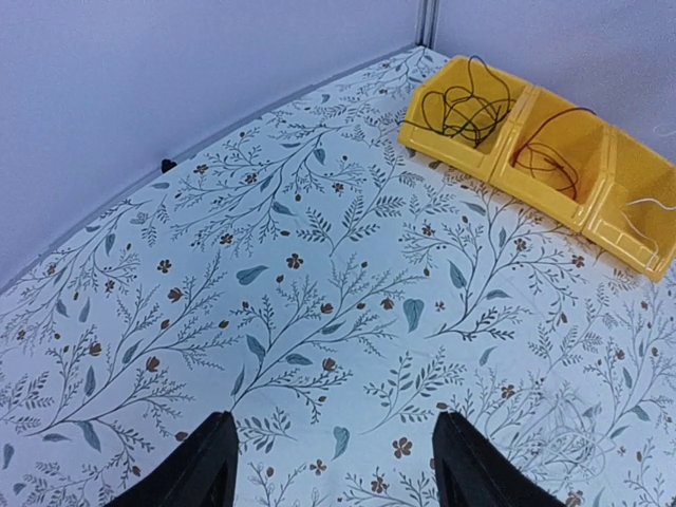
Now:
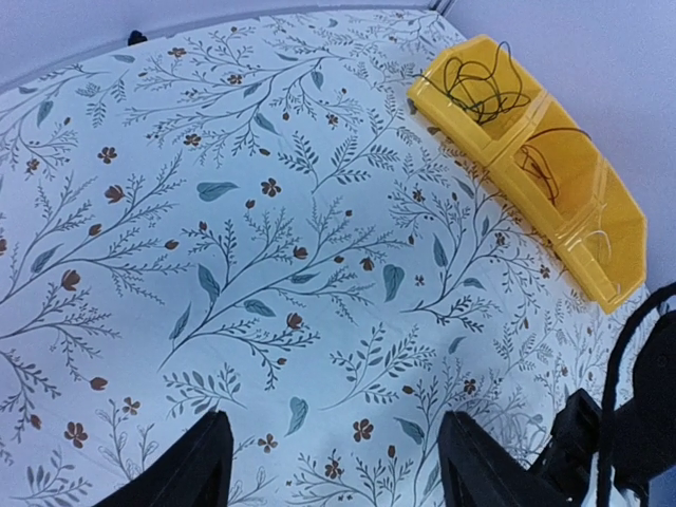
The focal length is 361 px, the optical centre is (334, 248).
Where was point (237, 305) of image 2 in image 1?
[280, 361]
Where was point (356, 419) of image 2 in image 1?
[395, 439]
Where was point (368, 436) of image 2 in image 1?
[408, 452]
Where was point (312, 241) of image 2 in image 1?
[335, 296]
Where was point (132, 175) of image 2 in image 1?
[186, 278]
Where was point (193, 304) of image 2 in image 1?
[246, 366]
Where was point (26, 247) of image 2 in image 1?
[116, 346]
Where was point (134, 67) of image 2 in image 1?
[170, 190]
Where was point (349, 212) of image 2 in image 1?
[364, 264]
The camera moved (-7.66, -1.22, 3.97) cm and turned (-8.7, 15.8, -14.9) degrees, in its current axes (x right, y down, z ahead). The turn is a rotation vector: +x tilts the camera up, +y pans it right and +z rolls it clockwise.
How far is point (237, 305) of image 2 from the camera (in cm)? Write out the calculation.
Match in image 1: (280, 361)
Lens distortion: small
Corrected for the turn = (280, 361) rotated by (8.7, -15.8, 14.9) degrees = (153, 279)
Parallax in x = 153 - 237 = -84 px
Pixels from centre = 153 - 334 = -181 px
Depth = (focal length * move right - pixels from centre * move ahead) / parallax = (361 * (-7.66) - (-181) * 3.97) / (-84) = (-2765.26 - (-718.57)) / (-84) = -2046.69 / (-84) = 24.4 cm
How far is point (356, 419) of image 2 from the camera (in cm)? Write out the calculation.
Match in image 1: (395, 439)
Lens distortion: too large to triangulate
Depth by eye: about 23.7 cm
